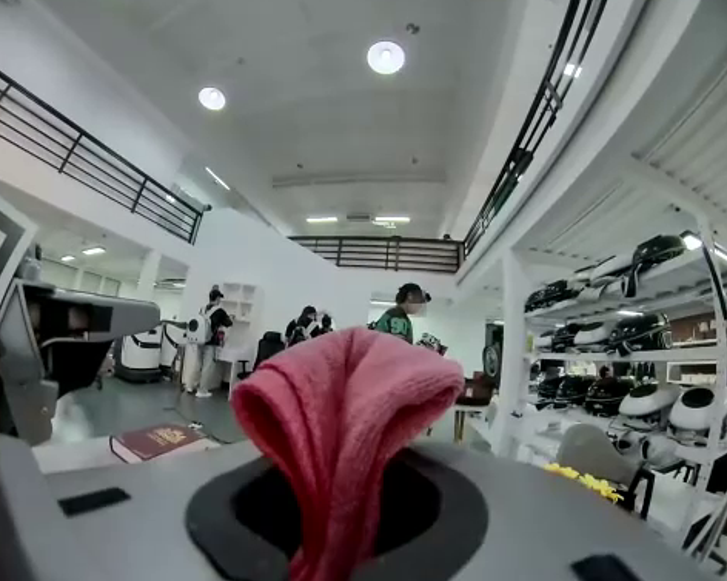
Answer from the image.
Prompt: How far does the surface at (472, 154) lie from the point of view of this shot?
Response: 424.5 cm

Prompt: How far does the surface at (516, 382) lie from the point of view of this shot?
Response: 206.8 cm

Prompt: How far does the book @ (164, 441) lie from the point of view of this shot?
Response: 38.4 cm

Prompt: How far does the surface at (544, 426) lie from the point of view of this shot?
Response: 169.2 cm

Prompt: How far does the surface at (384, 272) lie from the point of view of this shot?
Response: 498.4 cm

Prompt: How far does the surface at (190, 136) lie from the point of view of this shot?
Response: 414.3 cm

